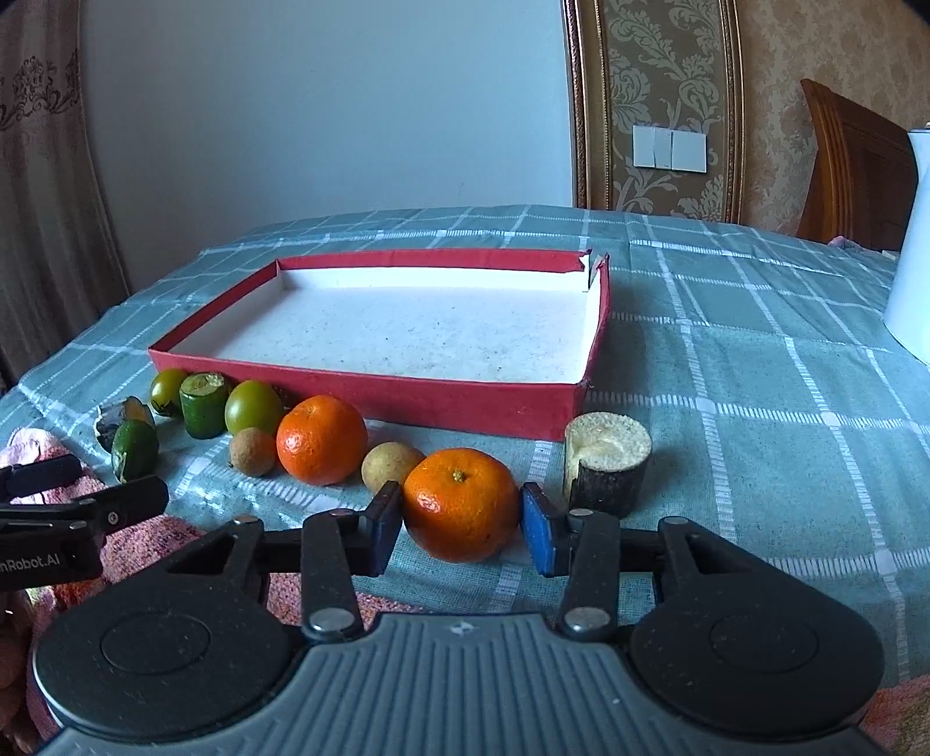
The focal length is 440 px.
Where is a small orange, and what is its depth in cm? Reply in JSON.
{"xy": [460, 494], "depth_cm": 12.1}
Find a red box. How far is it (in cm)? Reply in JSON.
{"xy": [460, 339], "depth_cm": 29.5}
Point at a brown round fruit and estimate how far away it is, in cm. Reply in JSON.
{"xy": [253, 450], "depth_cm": 19.2}
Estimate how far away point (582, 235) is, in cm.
48.9
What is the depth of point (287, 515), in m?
0.18
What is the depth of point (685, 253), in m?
0.42
